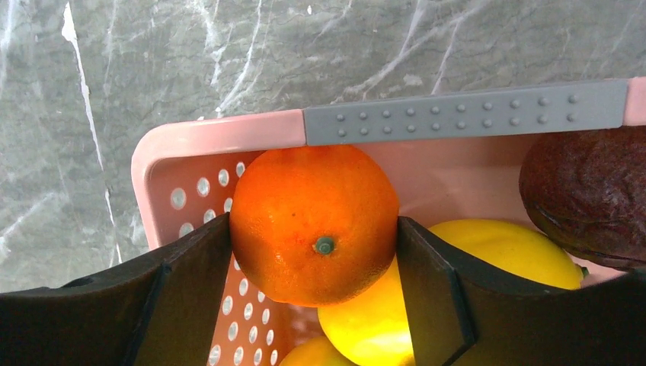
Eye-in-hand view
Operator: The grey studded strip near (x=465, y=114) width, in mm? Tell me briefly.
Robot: Just about 11mm.
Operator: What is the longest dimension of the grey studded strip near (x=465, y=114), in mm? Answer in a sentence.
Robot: I'd put the grey studded strip near (x=465, y=114) at 78mm.
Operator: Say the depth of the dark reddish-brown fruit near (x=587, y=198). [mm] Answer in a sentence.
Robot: It's roughly 113mm from the lens.
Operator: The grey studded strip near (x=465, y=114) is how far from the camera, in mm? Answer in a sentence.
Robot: The depth is 84mm.
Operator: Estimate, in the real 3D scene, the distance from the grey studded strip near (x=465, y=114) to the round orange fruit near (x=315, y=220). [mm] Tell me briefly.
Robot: About 59mm apart.
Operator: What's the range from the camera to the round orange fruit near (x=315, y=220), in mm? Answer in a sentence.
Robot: Its depth is about 115mm.
